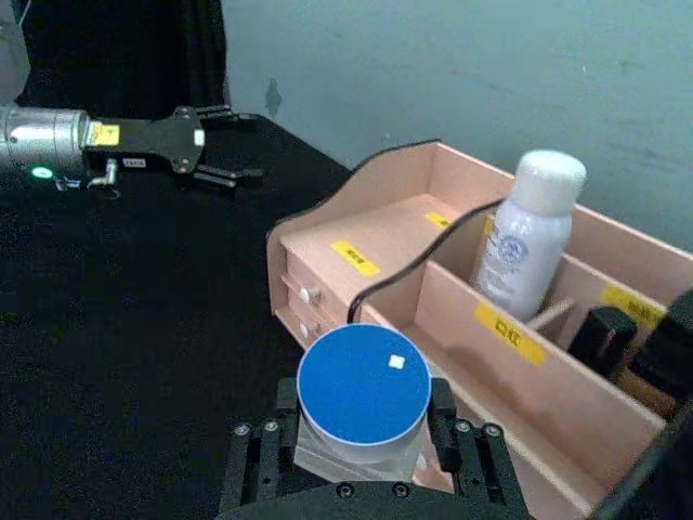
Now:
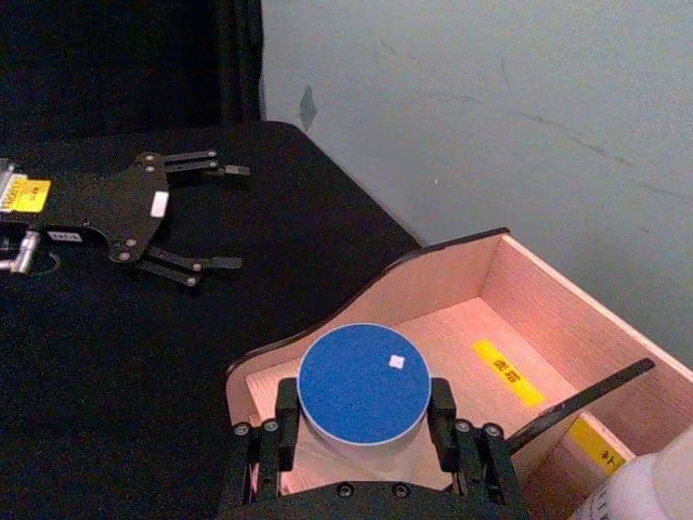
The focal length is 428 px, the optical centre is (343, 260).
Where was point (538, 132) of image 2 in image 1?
[455, 81]
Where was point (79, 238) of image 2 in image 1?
[144, 164]
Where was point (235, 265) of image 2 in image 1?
[259, 174]
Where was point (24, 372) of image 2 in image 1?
[92, 287]
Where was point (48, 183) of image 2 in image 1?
[117, 127]
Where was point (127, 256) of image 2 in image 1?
[184, 169]
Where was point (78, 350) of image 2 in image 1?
[129, 272]
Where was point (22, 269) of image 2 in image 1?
[110, 181]
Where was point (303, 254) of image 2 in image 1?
[290, 201]
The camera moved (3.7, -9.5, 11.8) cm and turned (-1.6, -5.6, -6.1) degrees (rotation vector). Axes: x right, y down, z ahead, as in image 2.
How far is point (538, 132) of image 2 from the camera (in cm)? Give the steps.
Match in image 1: (455, 81)
Lens distortion: small
Corrected for the turn = (455, 81) rotated by (1.6, 5.6, 6.1) degrees = (523, 76)
Disparity in y = 76 - 132 = -56 px
Pixels from centre = 76 - 260 = -184 px
Depth = (focal length * move down - pixels from centre * move ahead) / disparity = (428 * (-9.5) - (-184) * 11.8) / (-56) = (-4066 - (-2171.2)) / (-56) = -1894.8 / (-56) = 33.8 cm
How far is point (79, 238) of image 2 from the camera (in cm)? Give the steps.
Match in image 1: (144, 164)
Lens distortion: small
Corrected for the turn = (144, 164) rotated by (1.6, 5.6, 6.1) degrees = (203, 137)
Disparity in x = 203 - 79 = 124 px
Pixels from centre = 203 - 343 = -140 px
Depth = (focal length * move right - pixels from centre * move ahead) / disparity = (428 * 3.7 - (-140) * 11.8) / 124 = (1583.6 - (-1652)) / 124 = 3235.6 / 124 = 26.1 cm
